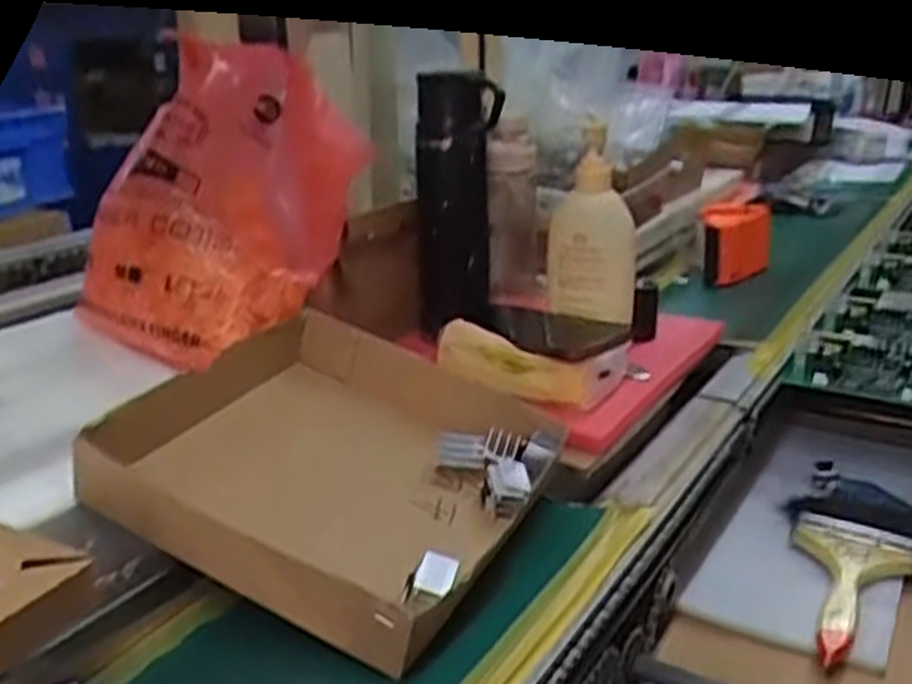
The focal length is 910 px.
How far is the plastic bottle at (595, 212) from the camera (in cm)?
74.9
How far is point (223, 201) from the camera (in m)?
0.61
